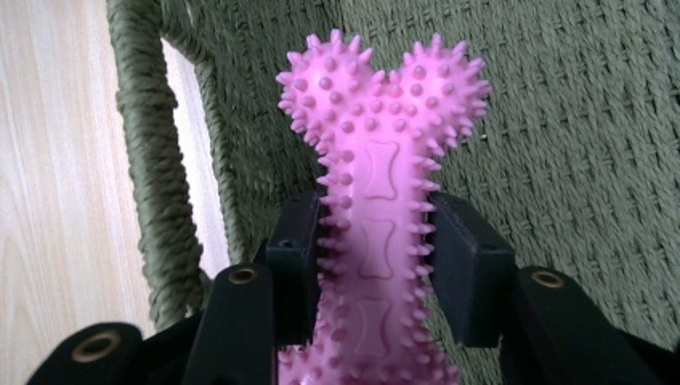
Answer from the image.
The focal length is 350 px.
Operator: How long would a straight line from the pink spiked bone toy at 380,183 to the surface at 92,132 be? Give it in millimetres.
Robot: I'd say 223 millimetres.
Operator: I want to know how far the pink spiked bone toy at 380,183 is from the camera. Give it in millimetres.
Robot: Its depth is about 80 millimetres.
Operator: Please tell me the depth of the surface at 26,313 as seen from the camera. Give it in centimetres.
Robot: Depth: 21.8 centimetres.
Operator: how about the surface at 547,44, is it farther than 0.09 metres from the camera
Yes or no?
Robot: Yes
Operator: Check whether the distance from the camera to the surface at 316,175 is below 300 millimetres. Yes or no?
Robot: Yes
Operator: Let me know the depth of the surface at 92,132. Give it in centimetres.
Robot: It's 22.2 centimetres away.
